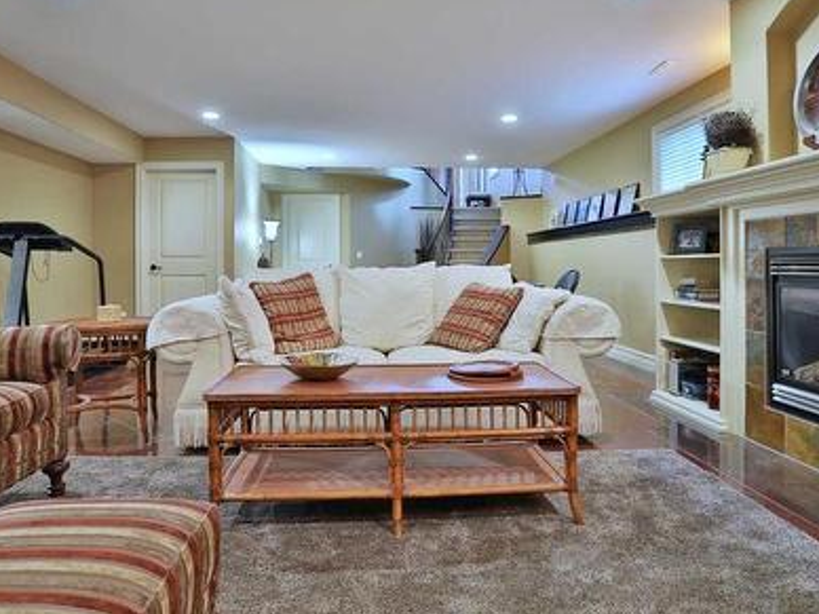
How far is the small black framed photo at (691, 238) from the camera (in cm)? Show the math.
Opposite edges: (674, 239), (708, 239)
True size ~ 21.7 cm
Size in the image = 708 - 674 = 34 px
Focal length ~ 560 px
Depth = focal length * true size / size in the image = 560 * 21.7 / 34 = 357.4 cm
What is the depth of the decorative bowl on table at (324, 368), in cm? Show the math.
Opposite edges: (284, 365), (355, 365)
True size ~ 26.5 cm
Size in the image = 355 - 284 = 71 px
Depth = focal length * true size / size in the image = 560 * 26.5 / 71 = 209.0 cm
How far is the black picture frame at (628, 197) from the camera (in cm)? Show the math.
Opposite edges: (629, 184), (627, 215)
True size ~ 29.9 cm
Size in the image = sqrt((629 - 627)**2 + (215 - 184)**2) = 31 px
Depth = focal length * true size / size in the image = 560 * 29.9 / 31 = 540.1 cm
